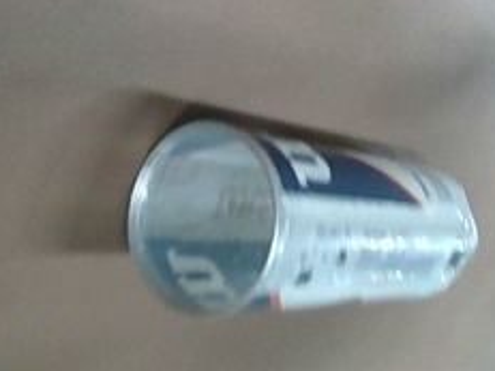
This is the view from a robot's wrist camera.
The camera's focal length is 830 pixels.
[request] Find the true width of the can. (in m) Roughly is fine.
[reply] 0.07m
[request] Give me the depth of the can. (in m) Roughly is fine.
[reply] 0.36m
